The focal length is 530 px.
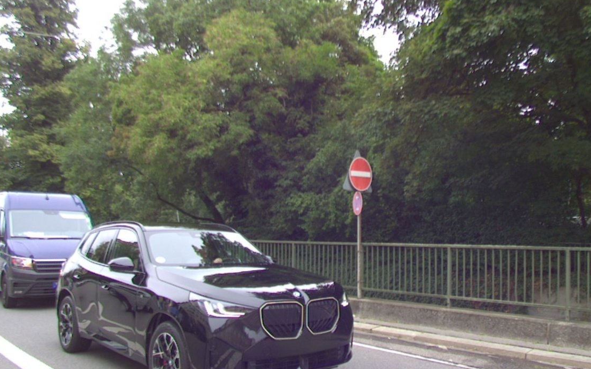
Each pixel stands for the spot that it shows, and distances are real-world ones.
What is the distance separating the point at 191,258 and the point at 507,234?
32.0 ft

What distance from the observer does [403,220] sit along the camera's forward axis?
53.7 ft

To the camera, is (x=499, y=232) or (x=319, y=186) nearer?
(x=499, y=232)

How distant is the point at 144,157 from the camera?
17.4 metres

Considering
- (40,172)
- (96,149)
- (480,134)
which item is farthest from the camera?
(40,172)

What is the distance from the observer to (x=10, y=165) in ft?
134

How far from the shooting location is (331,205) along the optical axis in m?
17.6

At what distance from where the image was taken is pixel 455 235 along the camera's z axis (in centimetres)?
1508

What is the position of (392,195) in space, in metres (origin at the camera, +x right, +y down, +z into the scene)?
(2.90, 0.33, 15.68)

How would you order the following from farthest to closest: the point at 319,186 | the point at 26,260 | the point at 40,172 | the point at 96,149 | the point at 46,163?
the point at 40,172
the point at 46,163
the point at 96,149
the point at 319,186
the point at 26,260

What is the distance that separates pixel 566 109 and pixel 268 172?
10.0m

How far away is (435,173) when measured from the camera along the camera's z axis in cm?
1380

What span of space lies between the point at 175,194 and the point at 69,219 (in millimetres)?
12462

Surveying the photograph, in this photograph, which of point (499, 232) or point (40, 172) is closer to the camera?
point (499, 232)

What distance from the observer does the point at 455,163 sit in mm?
15232

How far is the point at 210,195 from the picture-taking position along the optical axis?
29.8 m

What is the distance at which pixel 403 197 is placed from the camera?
15.9 meters

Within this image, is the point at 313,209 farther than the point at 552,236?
Yes

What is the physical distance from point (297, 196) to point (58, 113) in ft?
92.6

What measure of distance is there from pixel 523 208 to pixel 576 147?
3381 millimetres

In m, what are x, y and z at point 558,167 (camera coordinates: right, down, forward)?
(6.68, -0.42, 13.23)

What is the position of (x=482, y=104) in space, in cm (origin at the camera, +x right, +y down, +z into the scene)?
(346, -143, 977)

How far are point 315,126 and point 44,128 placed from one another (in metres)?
28.1
